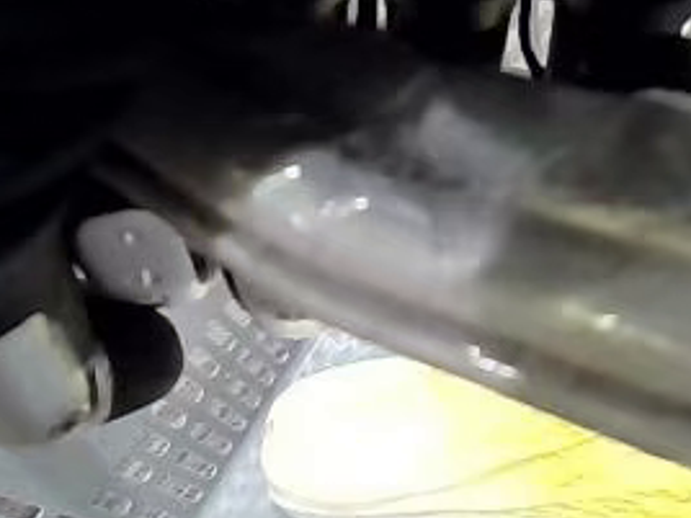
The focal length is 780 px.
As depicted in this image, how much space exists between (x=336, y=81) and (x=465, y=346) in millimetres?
27

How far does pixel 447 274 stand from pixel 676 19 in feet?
0.141

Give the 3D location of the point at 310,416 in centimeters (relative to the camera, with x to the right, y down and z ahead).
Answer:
(-1.5, 6.7, 32.7)

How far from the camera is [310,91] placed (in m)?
0.073

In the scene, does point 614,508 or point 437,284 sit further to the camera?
point 614,508

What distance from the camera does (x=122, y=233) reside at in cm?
8.5

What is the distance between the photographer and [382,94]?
72 mm

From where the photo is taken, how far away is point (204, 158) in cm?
7.3

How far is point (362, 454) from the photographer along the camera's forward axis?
0.309m

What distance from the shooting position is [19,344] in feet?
0.262

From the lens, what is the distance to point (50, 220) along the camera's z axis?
74 mm

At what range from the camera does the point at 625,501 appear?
278 millimetres

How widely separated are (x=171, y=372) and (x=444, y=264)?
0.059 metres

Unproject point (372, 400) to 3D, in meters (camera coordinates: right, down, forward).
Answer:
(0.011, 0.058, 0.316)

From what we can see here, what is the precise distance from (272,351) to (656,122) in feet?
1.007

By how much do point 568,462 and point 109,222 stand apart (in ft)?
0.789

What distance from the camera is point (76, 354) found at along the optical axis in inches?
3.50

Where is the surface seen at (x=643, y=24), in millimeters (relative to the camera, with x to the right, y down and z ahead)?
(30, -24, 85)
